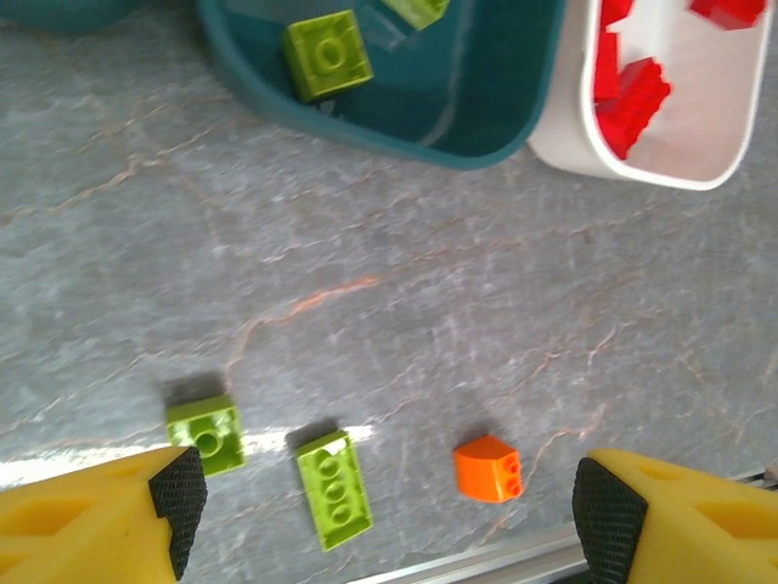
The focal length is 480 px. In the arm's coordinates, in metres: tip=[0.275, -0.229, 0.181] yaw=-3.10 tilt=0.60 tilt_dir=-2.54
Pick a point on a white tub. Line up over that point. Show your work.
White tub: pixel (693, 146)
Going straight down, the gripper lands at: (224, 321)
Gap right in the image ≈ 0.320 m
Gap up in the image ≈ 0.099 m
Image right, in the arm's axes = (cos(yaw), sin(yaw)) = (cos(-3.10), sin(-3.10)) = (-0.999, -0.042)
Image up, in the arm's axes = (-sin(yaw), cos(yaw)) = (0.042, -0.999)
Move = gap right × image right + gap up × image up = 0.320 × (-0.999, -0.042) + 0.099 × (0.042, -0.999) = (-0.316, -0.112) m
Goal = tip + move = (0.275, -0.229) + (-0.316, -0.112) = (-0.041, -0.341) m
Distance to move = √((-0.316)² + (-0.112)²) = 0.335 m
Lined up before moving (within 0.02 m)? 0.335 ≥ 0.02, so no
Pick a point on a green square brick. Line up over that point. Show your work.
Green square brick: pixel (325, 51)
Going straight down, the gripper lands at: (224, 321)
Gap right in the image ≈ 0.049 m
Gap up in the image ≈ 0.129 m
Image right, in the arm's axes = (cos(yaw), sin(yaw)) = (cos(-3.10), sin(-3.10)) = (-0.999, -0.042)
Image up, in the arm's axes = (-sin(yaw), cos(yaw)) = (0.042, -0.999)
Move = gap right × image right + gap up × image up = 0.049 × (-0.999, -0.042) + 0.129 × (0.042, -0.999) = (-0.044, -0.131) m
Goal = tip + move = (0.275, -0.229) + (-0.044, -0.131) = (0.231, -0.360) m
Distance to move = √((-0.044)² + (-0.131)²) = 0.138 m
Lined up before moving (within 0.02 m)? 0.138 ≥ 0.02, so no
